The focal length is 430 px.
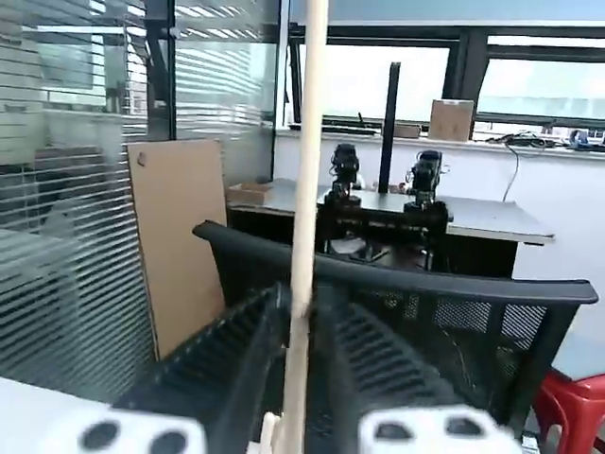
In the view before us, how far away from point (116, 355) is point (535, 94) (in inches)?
80.42

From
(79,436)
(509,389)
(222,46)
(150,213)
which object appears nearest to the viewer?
(79,436)

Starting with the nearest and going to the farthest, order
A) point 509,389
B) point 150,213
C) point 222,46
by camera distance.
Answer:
1. point 509,389
2. point 150,213
3. point 222,46

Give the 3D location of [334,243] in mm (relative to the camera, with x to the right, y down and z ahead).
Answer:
(70, 52, 1360)

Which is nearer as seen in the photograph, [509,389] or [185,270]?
[509,389]

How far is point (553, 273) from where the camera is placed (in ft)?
6.601

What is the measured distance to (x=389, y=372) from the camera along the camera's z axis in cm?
9.3

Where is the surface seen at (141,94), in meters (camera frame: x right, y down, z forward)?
(-0.493, -0.385, 1.236)

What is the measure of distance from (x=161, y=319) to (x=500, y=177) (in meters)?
1.578

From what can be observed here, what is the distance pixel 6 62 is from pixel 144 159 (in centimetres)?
34.8

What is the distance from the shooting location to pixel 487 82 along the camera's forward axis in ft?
6.711

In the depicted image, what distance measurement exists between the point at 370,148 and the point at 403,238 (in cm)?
80.7

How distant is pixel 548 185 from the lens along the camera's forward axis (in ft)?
6.329

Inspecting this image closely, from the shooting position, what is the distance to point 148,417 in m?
0.078

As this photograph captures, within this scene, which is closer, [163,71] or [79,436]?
[79,436]

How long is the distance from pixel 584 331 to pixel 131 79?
2.177 metres

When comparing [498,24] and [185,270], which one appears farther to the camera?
[498,24]

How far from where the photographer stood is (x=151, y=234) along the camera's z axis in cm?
115.2

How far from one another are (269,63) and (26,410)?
1.862m

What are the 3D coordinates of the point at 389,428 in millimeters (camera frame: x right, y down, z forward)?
(14, 36, 77)

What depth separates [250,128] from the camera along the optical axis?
1881mm

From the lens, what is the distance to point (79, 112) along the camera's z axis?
1040 mm

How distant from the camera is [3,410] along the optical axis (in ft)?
1.530
